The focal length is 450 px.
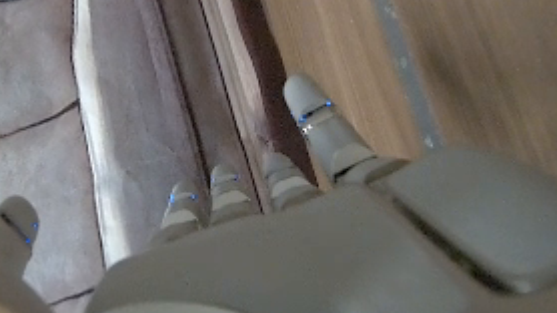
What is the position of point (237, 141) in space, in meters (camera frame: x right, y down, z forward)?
(-0.046, -0.015, 0.484)

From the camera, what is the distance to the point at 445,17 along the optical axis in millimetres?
200

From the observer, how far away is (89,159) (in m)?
0.455

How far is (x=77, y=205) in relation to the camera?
1.465 ft

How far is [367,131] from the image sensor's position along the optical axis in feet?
1.047

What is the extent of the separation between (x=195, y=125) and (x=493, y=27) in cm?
33.3

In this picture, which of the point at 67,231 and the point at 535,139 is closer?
the point at 535,139

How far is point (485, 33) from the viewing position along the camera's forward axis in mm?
181

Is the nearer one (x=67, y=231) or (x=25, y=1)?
(x=67, y=231)

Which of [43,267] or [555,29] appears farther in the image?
[43,267]

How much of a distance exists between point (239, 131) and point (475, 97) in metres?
0.311

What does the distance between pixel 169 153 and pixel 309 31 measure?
180mm

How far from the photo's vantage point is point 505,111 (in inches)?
7.26

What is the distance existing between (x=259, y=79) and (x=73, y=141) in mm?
219

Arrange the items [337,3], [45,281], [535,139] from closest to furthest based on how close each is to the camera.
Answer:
1. [535,139]
2. [337,3]
3. [45,281]

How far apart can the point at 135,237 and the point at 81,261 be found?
64mm

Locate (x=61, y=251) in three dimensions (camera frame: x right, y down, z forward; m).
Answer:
(-0.227, 0.095, 0.439)

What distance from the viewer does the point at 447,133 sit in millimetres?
226

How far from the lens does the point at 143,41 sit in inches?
18.76

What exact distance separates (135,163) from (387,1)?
297 millimetres

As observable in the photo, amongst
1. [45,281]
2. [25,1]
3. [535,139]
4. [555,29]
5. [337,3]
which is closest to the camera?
[555,29]

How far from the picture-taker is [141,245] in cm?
43.1

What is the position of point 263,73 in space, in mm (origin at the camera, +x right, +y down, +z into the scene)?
(-20, -85, 505)
